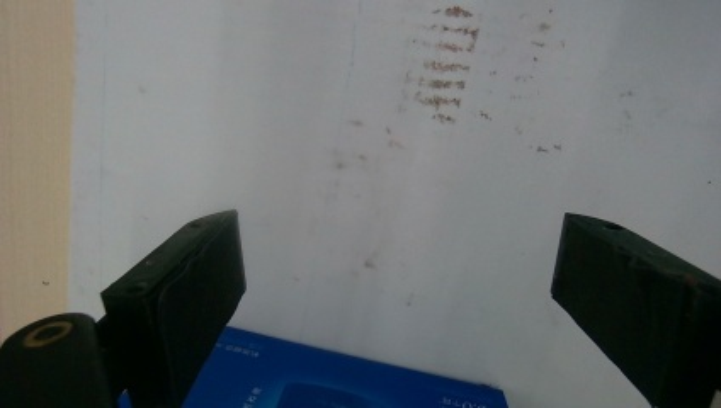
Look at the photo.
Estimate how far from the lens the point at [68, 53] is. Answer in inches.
Somewhere near 10.6in.
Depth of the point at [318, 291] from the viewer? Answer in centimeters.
I'd estimate 28.4cm.
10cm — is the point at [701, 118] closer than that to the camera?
no
